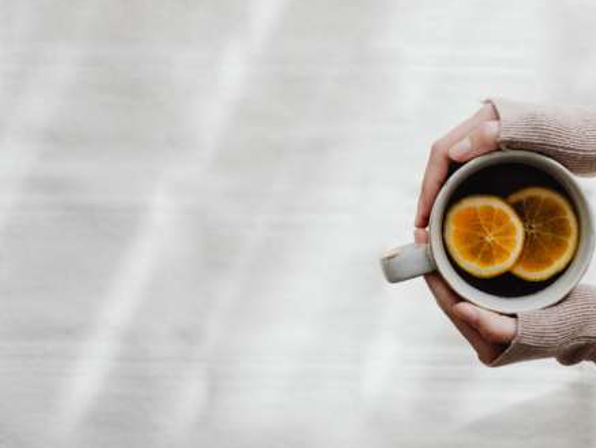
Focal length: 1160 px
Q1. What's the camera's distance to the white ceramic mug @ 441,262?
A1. 0.720 meters

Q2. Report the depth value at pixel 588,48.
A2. 0.916 meters

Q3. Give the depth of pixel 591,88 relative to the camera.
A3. 0.911 meters

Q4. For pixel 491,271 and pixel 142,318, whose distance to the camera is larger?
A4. pixel 142,318

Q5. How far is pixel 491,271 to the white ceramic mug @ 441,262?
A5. 0.034 meters

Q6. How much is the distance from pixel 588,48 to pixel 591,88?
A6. 0.032 meters

